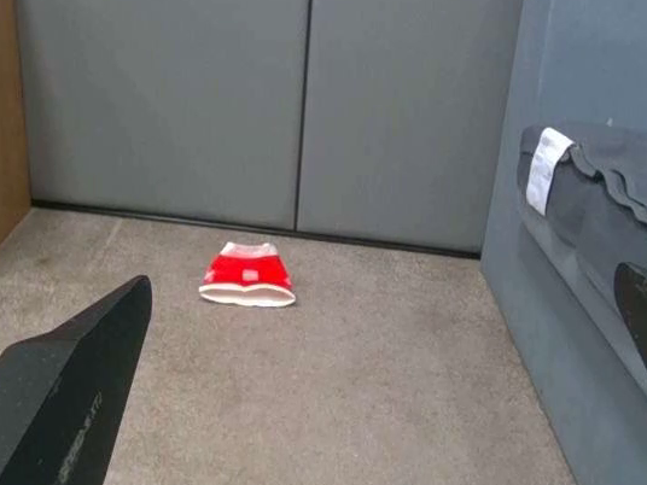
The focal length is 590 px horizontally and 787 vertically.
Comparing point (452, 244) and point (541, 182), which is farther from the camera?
point (452, 244)

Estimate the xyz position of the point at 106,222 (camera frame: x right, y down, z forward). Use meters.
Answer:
(-0.422, -0.028, 1.152)

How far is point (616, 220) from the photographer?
0.606 metres

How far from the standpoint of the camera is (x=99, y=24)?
1.078m

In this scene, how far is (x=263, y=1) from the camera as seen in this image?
1065 mm

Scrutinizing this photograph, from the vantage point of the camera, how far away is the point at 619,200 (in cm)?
60.6

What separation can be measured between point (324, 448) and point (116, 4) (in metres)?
0.719

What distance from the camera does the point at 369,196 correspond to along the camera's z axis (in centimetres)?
117.3

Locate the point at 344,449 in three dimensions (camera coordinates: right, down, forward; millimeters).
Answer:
(26, 195, 725)

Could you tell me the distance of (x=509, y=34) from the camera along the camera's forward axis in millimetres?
1074

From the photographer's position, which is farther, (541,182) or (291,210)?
(291,210)

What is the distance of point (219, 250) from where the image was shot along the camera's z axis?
3.638 ft

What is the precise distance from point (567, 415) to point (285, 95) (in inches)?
25.73

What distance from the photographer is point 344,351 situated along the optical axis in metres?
0.894

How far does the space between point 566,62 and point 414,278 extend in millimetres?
383

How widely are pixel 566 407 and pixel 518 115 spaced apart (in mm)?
430

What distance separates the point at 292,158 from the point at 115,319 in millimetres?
1046

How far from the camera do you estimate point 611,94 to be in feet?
3.087

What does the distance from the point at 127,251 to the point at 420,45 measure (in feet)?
1.972

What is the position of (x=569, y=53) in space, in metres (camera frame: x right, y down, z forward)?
(0.388, -0.224, 0.931)

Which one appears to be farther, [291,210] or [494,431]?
[291,210]
